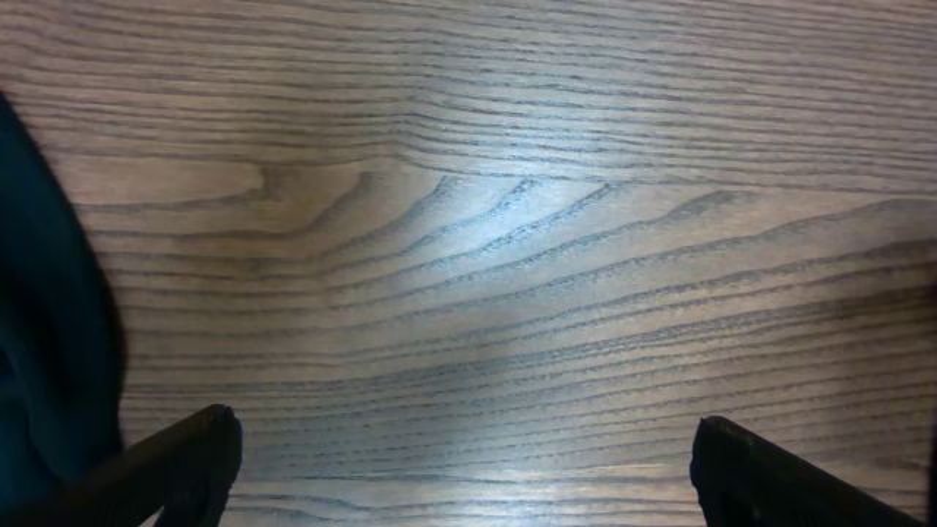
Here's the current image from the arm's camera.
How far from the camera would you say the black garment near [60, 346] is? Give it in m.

0.152m.

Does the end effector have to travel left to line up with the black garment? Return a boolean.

True

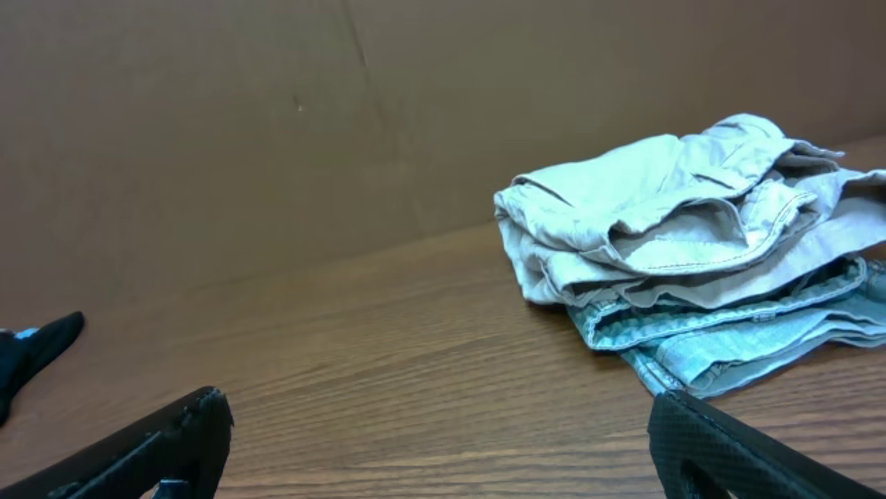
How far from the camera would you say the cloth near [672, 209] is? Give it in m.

0.333m.

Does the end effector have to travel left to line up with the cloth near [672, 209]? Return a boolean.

False

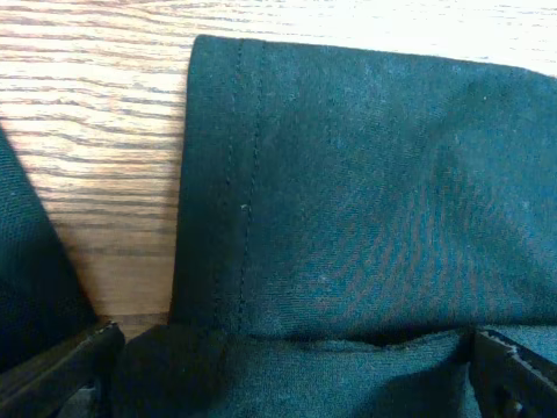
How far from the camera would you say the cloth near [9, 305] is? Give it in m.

0.101m.

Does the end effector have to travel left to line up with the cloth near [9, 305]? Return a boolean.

True

